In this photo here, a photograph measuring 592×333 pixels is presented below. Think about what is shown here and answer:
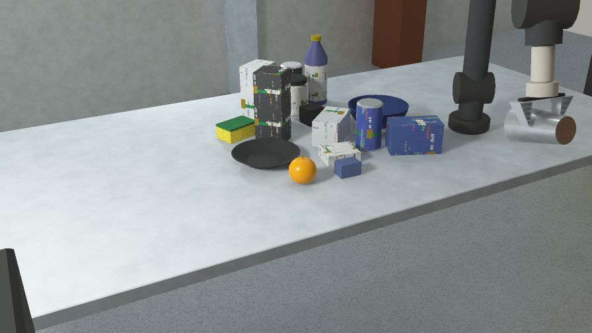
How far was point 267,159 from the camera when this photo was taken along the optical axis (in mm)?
1434

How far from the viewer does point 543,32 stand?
1045 millimetres

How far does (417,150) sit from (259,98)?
41.4 centimetres

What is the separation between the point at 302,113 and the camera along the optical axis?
1.64m

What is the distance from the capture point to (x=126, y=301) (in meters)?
0.99

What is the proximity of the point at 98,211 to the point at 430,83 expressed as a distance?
3.956ft

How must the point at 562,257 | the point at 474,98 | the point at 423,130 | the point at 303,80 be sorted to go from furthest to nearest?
the point at 562,257 → the point at 303,80 → the point at 474,98 → the point at 423,130

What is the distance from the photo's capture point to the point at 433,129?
1.44m

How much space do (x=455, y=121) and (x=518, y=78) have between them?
0.59 m

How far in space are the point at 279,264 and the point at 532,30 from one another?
1.53 m

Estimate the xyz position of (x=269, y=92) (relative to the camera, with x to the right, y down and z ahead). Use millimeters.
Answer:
(-65, -184, 1453)

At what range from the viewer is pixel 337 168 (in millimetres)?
1352

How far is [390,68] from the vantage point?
2141 mm

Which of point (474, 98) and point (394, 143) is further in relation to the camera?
point (474, 98)

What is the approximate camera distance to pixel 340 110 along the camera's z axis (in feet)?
5.10

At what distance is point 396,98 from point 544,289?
3.501ft

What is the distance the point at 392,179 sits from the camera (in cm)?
134.2

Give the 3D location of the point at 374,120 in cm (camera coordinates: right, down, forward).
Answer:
(19.4, -11.3, 144.1)

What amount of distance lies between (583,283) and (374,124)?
1320mm

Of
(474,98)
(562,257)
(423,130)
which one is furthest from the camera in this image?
(562,257)

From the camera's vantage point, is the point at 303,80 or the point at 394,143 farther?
the point at 303,80

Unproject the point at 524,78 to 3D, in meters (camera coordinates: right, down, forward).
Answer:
(0.787, -0.304, 2.021)
